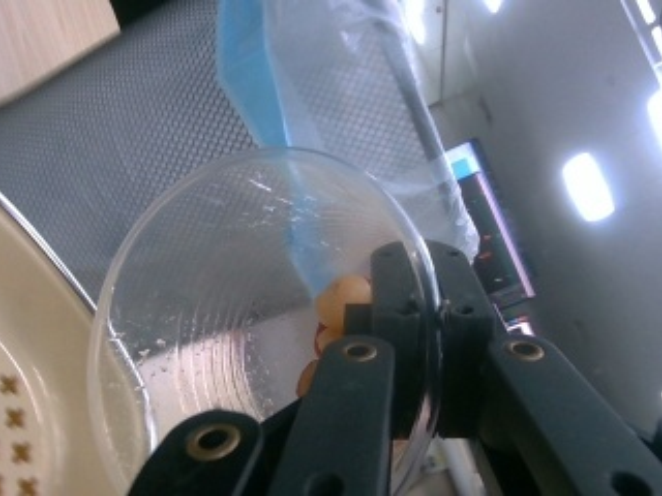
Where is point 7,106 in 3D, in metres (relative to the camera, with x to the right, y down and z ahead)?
(-0.170, -0.075, 0.252)

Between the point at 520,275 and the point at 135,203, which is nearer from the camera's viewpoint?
the point at 135,203

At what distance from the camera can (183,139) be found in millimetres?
216

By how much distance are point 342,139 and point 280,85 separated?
0.033m

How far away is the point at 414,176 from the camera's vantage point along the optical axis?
195mm

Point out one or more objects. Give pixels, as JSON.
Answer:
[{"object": "clear plastic cup", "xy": [234, 300]}]

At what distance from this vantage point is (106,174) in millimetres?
224

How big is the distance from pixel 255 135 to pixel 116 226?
3.80 inches

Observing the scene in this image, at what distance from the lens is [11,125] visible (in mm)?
242

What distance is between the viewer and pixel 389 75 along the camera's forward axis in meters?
0.178

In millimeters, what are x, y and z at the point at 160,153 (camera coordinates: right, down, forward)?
(-79, -44, 218)

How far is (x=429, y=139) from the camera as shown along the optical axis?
0.191 metres

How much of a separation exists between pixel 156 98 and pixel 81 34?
1.166ft

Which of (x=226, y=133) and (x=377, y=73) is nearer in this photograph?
(x=377, y=73)

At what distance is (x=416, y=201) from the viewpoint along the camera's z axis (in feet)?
0.654

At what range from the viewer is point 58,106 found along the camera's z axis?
0.770 ft

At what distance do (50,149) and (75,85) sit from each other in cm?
3.5

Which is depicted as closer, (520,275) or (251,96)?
(251,96)
